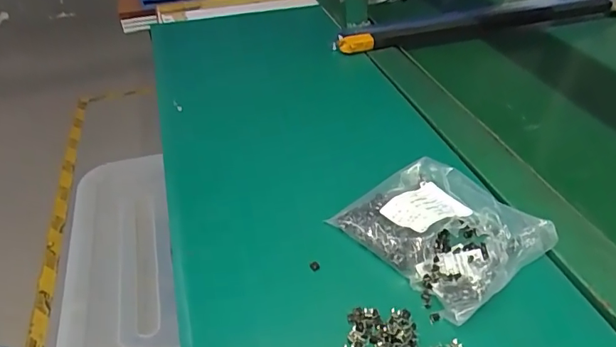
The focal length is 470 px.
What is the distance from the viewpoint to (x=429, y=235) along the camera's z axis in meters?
0.37

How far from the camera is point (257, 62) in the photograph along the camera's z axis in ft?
2.98

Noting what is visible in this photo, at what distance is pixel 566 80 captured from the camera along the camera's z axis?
954 millimetres

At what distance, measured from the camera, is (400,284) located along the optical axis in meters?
0.38

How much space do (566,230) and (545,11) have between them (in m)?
0.53

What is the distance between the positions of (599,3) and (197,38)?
704 mm

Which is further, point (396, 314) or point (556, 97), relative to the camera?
point (556, 97)

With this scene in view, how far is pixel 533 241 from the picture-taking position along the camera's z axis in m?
0.40

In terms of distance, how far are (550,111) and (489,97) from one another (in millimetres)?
160

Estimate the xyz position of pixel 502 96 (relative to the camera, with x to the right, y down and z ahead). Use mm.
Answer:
(377, -149, 915)

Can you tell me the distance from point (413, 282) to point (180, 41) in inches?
27.22

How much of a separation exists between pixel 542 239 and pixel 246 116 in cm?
77.7

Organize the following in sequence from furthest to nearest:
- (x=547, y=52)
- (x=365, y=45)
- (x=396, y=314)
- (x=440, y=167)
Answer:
(x=547, y=52)
(x=365, y=45)
(x=440, y=167)
(x=396, y=314)

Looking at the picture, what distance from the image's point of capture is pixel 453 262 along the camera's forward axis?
39.0 centimetres

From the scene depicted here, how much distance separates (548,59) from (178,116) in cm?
78.0

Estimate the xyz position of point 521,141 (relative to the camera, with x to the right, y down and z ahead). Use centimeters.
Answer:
(47.4, -7.0, 105.2)

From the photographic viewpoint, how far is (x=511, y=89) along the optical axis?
2.964ft

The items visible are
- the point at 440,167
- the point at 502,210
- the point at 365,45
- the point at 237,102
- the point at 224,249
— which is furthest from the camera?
the point at 224,249

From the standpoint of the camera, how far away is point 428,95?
2.556 ft

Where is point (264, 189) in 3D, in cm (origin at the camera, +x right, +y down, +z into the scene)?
(-10.8, 4.0, 116.8)

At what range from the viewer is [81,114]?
202.5 cm

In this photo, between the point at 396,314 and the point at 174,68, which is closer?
the point at 396,314

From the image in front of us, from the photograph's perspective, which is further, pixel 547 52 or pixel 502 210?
pixel 547 52
